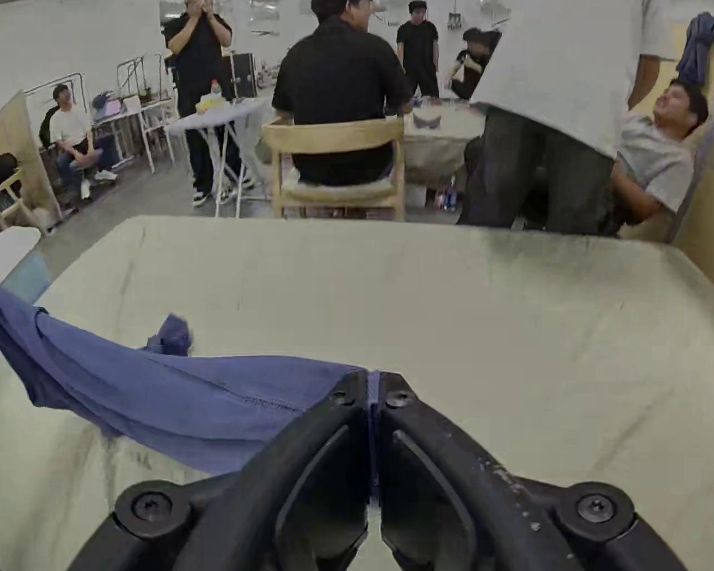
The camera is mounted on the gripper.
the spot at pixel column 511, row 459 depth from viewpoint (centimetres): 36.2
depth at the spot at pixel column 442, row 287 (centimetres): 63.8
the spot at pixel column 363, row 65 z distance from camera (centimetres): 91.3
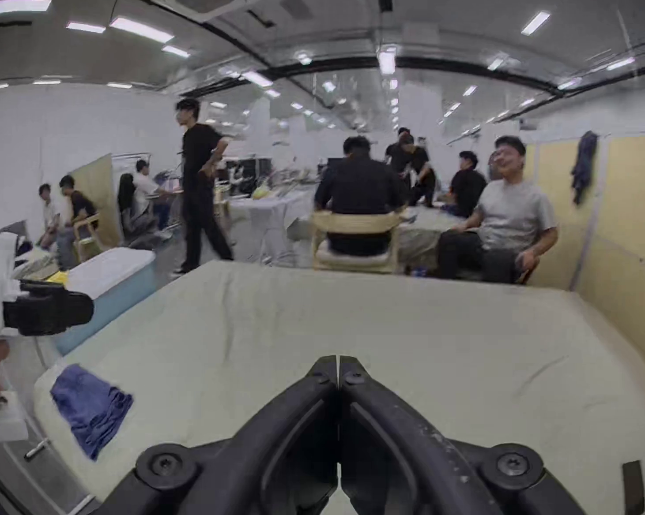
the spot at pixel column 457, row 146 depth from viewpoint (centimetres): 563.5
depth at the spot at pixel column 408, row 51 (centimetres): 472.4
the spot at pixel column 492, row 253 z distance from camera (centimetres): 118.3
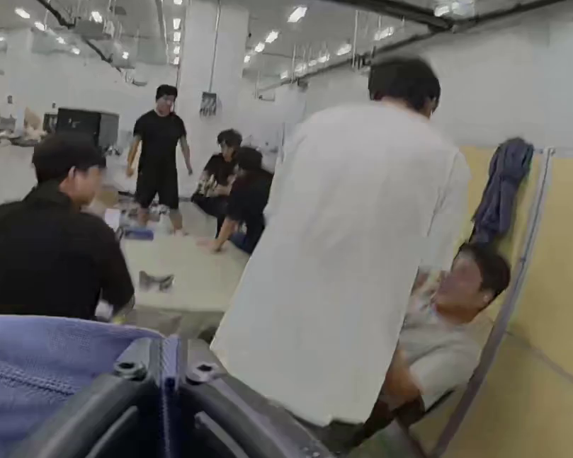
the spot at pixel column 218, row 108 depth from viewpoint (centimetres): 598.9
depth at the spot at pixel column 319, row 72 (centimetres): 742.2
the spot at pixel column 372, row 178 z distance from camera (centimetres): 78.0
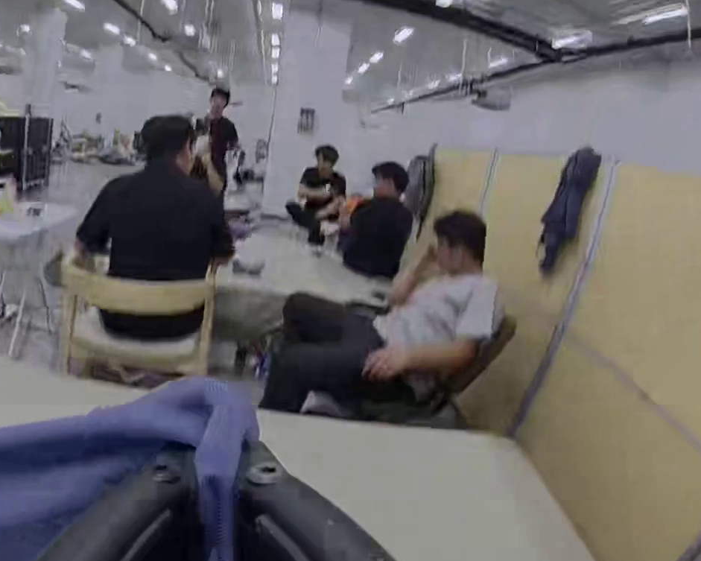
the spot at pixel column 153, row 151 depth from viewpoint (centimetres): 132.3
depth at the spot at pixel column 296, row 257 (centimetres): 277.0
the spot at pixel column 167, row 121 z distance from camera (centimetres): 133.3
